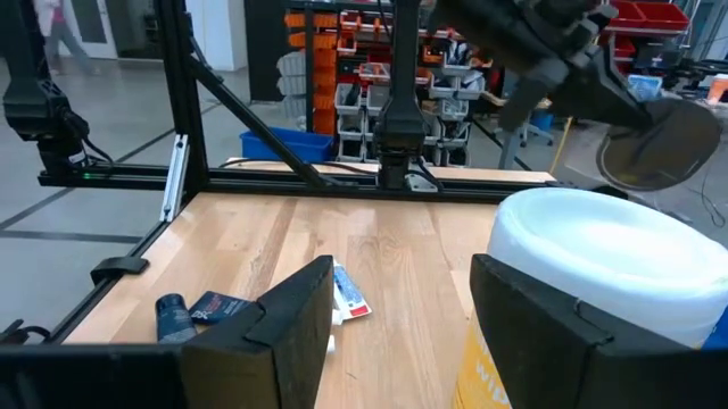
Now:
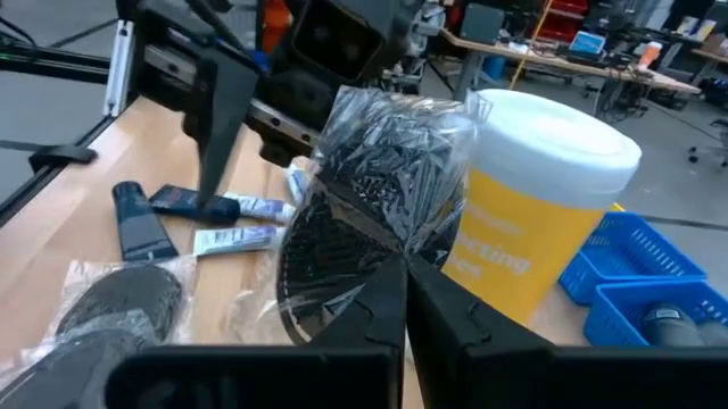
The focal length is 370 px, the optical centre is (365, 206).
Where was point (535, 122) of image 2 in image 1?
[580, 235]
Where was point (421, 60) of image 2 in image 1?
[465, 124]
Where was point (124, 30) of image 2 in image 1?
[180, 142]
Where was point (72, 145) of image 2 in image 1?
[128, 256]
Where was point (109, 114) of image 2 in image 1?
[165, 219]
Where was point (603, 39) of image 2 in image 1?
[659, 79]
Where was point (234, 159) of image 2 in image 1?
[276, 256]
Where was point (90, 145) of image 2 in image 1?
[143, 255]
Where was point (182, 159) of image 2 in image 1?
[226, 263]
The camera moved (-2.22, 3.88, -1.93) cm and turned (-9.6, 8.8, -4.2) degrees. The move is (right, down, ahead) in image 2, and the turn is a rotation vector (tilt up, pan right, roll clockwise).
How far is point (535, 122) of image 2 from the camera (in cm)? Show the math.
In image 1: (580, 235)
Lens distortion: small
Without the rotation = (580, 235) rotated by (9.6, -8.8, 4.2) degrees = (509, 186)
Parallax in y = 186 - 122 = 64 px
Pixels from centre = 186 - 206 = -20 px
Depth = (focal length * move down - pixels from centre * move ahead) / parallax = (370 * 3.88 - (-20) * (-1.93)) / 64 = (1435.6 - 38.6) / 64 = 1397 / 64 = 21.8 cm
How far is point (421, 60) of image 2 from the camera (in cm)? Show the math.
In image 1: (465, 124)
Lens distortion: small
Without the rotation = (465, 124) rotated by (9.6, -8.8, 4.2) degrees = (418, 65)
Parallax in y = 65 - 60 = 5 px, too small to triangulate
Depth by eye: about 222.5 cm
